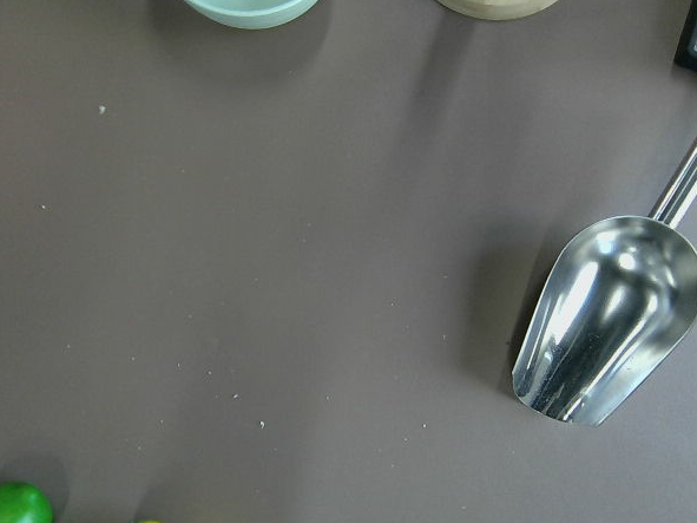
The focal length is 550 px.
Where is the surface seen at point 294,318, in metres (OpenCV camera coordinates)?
(-0.039, 0.041, 0.391)

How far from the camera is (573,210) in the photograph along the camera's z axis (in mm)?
398

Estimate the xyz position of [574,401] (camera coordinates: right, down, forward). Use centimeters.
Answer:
(15.4, 9.5, 36.7)

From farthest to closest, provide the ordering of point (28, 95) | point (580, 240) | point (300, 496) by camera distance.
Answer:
point (28, 95) → point (300, 496) → point (580, 240)

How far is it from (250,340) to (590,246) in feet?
0.796

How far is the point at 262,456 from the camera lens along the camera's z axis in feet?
1.255

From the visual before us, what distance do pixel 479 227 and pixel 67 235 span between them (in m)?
0.299

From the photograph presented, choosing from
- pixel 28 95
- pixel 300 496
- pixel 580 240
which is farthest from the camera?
pixel 28 95

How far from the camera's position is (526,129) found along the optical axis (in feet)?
1.324

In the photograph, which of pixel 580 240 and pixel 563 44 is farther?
pixel 563 44

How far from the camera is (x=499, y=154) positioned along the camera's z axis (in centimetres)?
40.2

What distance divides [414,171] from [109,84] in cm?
23.5

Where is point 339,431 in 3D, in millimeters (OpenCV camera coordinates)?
(-7, 120, 384)

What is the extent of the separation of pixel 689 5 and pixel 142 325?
0.474 m

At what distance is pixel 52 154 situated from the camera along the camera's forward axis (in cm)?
40.3

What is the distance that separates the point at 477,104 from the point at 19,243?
349 mm

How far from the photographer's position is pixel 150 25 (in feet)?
1.350

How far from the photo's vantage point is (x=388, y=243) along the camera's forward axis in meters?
0.396

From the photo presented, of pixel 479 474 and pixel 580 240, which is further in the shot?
pixel 479 474

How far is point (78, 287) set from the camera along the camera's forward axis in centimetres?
39.4

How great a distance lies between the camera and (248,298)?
1.288ft

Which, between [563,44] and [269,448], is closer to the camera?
[269,448]

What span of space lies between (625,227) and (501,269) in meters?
0.085
